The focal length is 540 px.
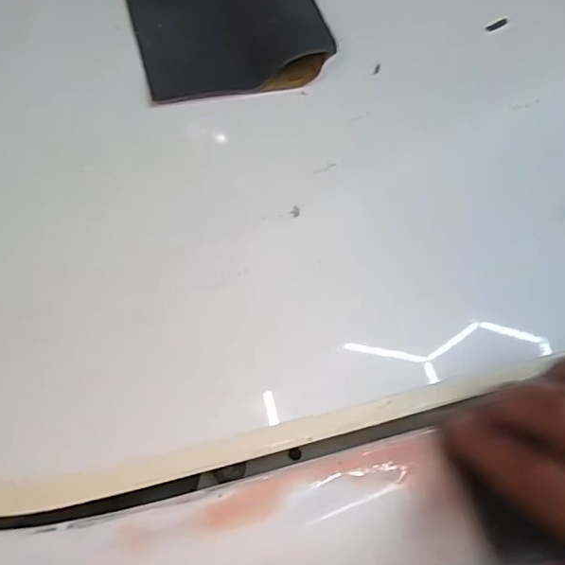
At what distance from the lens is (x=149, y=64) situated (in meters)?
0.328

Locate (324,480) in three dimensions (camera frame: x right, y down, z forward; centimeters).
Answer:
(1.8, 8.4, 22.5)

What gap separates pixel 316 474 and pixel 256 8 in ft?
0.888

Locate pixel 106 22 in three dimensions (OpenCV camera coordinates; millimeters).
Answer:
(-109, -160, 347)

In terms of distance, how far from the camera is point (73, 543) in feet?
0.658

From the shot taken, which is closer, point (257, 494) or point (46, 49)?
point (257, 494)

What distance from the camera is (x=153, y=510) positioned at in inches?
8.24

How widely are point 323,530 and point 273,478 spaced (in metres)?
0.032

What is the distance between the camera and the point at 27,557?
196mm

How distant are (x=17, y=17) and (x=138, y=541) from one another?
0.312m

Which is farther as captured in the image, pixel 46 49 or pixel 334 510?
pixel 46 49

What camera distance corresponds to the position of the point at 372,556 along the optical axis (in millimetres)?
230

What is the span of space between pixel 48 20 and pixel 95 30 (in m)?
0.030

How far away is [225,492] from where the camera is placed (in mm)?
216

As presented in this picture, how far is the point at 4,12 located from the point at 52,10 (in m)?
0.028

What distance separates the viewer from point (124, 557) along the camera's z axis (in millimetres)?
204

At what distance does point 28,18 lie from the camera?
13.46 inches

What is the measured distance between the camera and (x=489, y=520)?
0.203 m

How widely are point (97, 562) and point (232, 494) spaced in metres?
0.057

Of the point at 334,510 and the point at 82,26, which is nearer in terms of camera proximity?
the point at 334,510

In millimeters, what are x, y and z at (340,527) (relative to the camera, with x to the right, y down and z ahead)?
(25, 105, 225)
